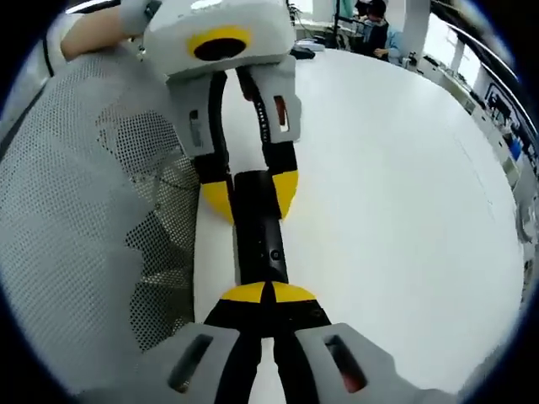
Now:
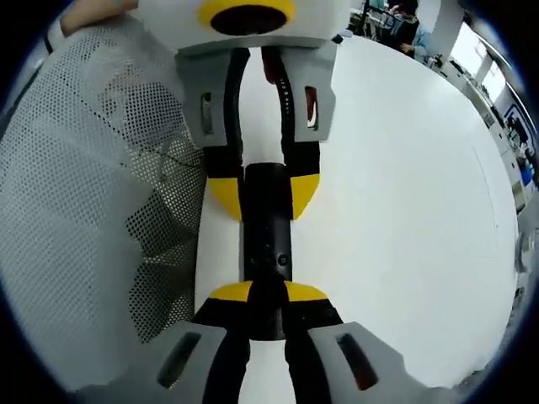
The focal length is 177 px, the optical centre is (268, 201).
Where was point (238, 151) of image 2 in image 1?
[225, 158]
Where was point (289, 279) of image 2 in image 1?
[284, 276]
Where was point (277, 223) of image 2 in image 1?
[267, 224]
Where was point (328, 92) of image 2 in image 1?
[293, 98]
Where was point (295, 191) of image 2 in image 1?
[278, 189]
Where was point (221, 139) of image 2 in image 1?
[208, 148]
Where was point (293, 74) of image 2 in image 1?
[263, 87]
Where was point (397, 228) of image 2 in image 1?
[387, 218]
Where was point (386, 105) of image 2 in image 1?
[363, 108]
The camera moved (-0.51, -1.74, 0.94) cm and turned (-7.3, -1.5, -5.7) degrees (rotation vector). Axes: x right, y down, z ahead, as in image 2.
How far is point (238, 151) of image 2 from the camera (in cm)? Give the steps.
Match in image 1: (225, 158)
Lens distortion: small
Without the rotation = (225, 158) rotated by (7.3, 1.5, 5.7) degrees = (234, 130)
Shift in y = 130 - 151 = -21 px
Pixels from centre = 130 - 201 = -71 px
Depth = (focal length * move down - pixels from centre * move ahead) / shift = (177 * (-1.74) - (-71) * 0.94) / (-21) = (-307.98 - (-66.74)) / (-21) = -241.24 / (-21) = 11.5 cm
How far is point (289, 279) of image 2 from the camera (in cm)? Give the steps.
Match in image 1: (284, 276)
Lens distortion: too large to triangulate
Depth ~ 12.6 cm
